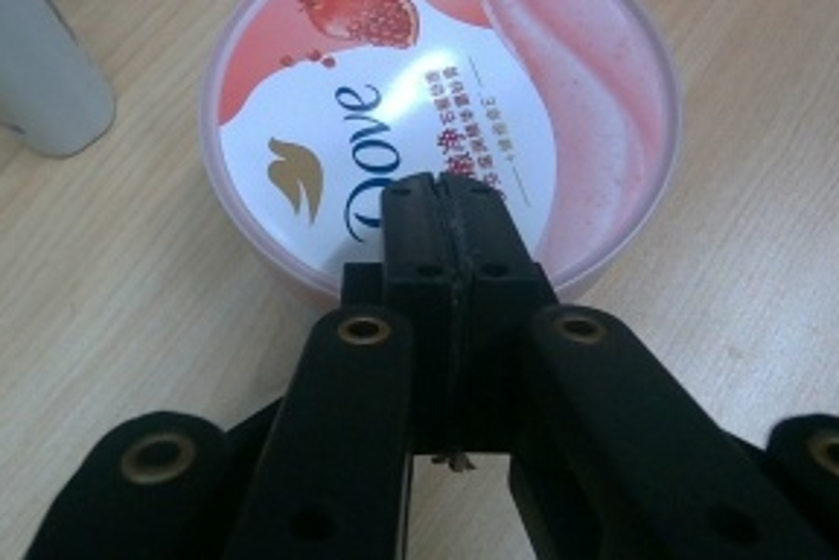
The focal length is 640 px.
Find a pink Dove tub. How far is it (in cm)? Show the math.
Position in the image: (441, 48)
Edge pixels: (202, 107), (680, 107)
Size in pixels = 680 - 202 = 478 px
Real size ≈ 8.3 cm
Depth = focal length * real size / size in pixels = 640 * 8.3 / 478 = 11.1 cm
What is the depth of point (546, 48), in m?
0.12
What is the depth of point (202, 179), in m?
0.20
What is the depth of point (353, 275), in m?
0.09
